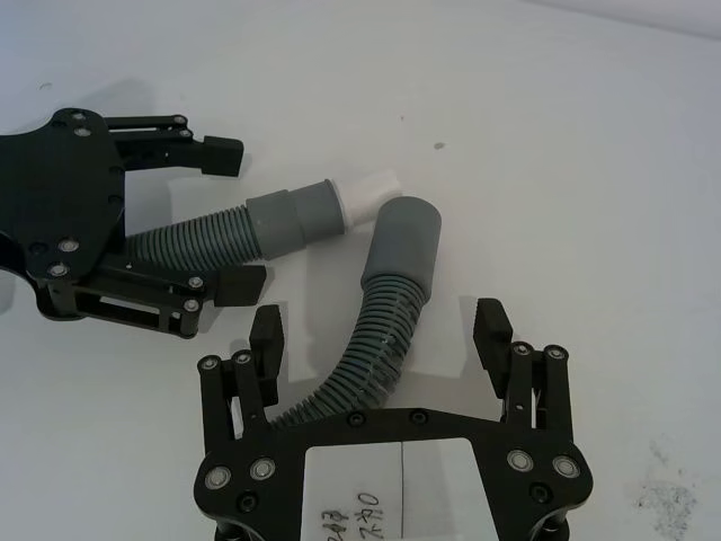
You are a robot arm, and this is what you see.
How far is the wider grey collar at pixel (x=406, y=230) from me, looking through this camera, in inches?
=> approximately 5.7 inches
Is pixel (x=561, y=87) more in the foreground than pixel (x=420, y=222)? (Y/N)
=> N
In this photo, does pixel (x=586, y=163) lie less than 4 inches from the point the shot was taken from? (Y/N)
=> N
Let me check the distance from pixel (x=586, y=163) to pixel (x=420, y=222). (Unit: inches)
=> approximately 3.1 inches
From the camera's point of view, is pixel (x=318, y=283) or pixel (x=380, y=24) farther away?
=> pixel (x=380, y=24)
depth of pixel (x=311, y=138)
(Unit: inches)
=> approximately 7.9 inches
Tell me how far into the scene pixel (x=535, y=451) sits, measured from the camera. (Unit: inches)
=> approximately 4.2 inches
